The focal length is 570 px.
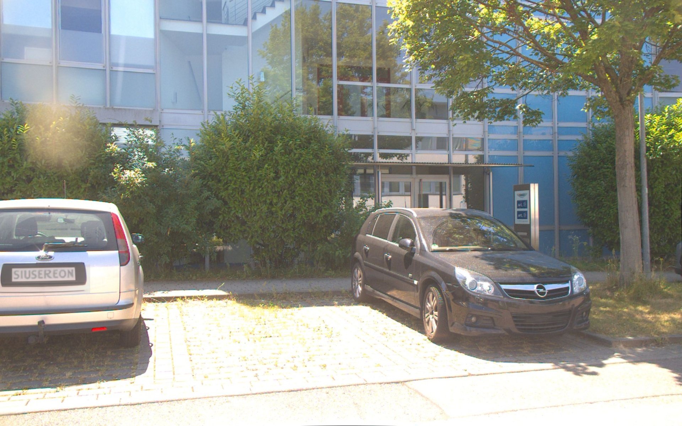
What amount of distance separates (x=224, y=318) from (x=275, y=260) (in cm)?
453

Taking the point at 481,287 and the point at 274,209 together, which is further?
the point at 274,209

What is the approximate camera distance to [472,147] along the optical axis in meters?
18.6

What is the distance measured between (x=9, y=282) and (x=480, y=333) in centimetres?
447

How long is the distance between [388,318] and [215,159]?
5.48m

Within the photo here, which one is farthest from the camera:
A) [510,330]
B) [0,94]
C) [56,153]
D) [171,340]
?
[0,94]

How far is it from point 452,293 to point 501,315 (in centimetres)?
55

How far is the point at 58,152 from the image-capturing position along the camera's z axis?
10.3 metres

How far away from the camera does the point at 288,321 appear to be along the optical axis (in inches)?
298

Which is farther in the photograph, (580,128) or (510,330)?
(580,128)

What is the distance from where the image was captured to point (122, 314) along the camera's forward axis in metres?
5.34

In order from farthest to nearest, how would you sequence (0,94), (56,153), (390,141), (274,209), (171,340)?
(390,141) > (0,94) > (274,209) > (56,153) > (171,340)

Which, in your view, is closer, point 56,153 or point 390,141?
point 56,153

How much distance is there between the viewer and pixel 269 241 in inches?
467

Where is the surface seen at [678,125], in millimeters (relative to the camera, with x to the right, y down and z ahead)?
(8420, -2023, 14556)

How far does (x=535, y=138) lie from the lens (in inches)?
713

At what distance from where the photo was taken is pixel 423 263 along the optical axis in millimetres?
6943

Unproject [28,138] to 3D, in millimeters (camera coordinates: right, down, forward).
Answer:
(-5600, -1189, 10101)

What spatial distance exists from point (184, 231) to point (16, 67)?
274 inches

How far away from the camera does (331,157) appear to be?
39.4 feet

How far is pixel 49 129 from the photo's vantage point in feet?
34.8

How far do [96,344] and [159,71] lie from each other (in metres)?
10.2

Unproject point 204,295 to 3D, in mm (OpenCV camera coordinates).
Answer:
(-2304, 1333, 9286)
